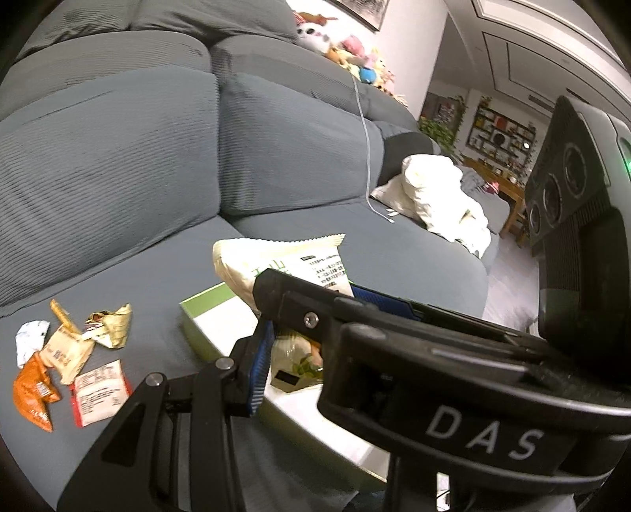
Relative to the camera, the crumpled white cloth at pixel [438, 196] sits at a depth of 78.5 centimeters.
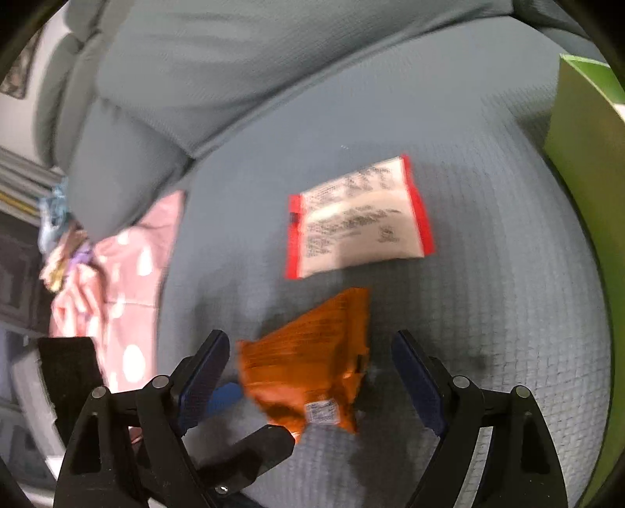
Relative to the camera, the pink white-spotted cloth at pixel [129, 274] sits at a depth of 43.7 centimeters.
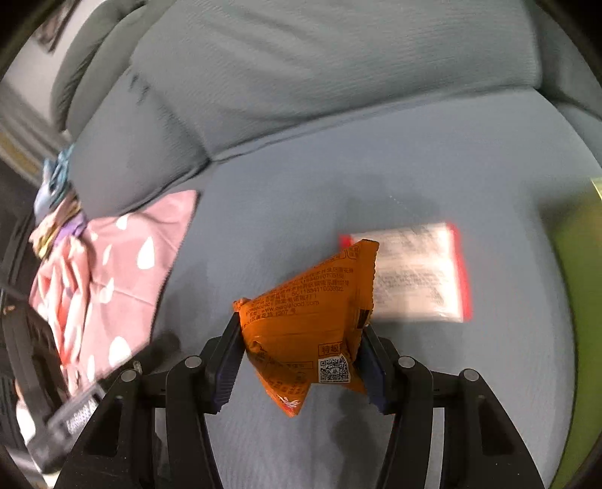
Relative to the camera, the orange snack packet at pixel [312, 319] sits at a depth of 8.9 centimeters.
